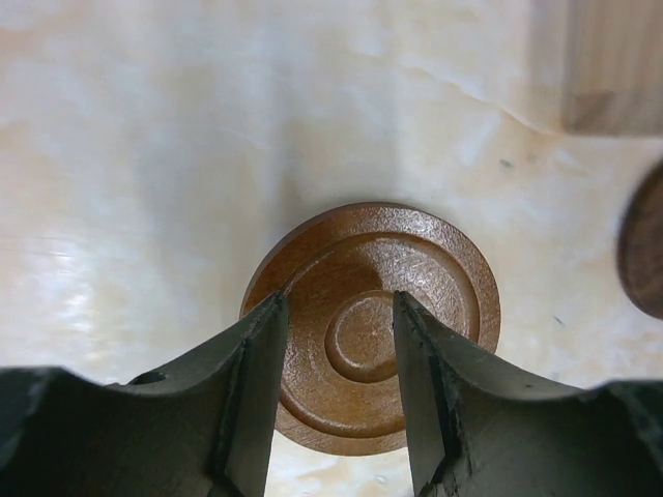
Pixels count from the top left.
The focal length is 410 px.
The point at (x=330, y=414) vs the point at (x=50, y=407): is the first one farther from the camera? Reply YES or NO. YES.
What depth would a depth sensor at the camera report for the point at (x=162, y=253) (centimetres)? Around 14.8 cm.
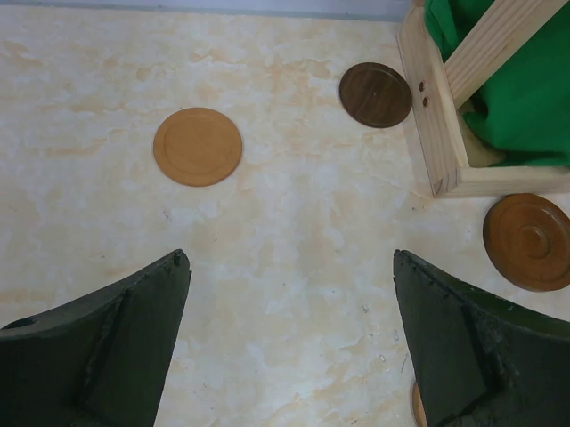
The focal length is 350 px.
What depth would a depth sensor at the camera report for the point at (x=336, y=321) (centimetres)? Around 32.9 cm.
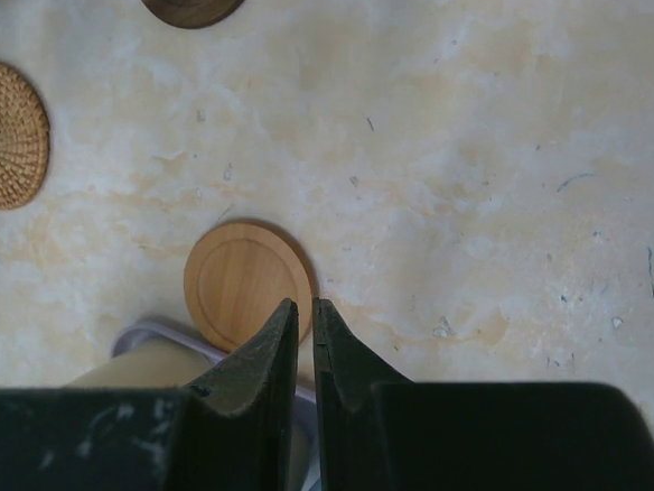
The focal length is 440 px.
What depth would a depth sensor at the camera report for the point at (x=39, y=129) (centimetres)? Around 29.8 cm.
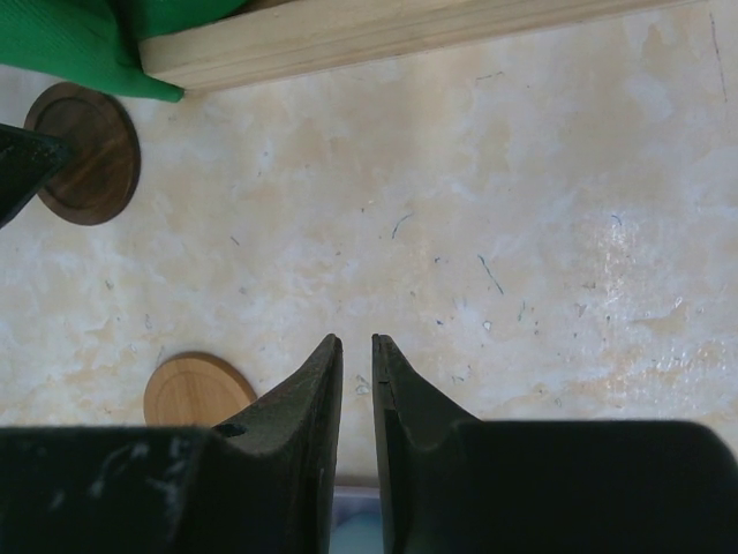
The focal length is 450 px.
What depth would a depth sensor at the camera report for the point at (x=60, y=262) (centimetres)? Around 31.6 cm.
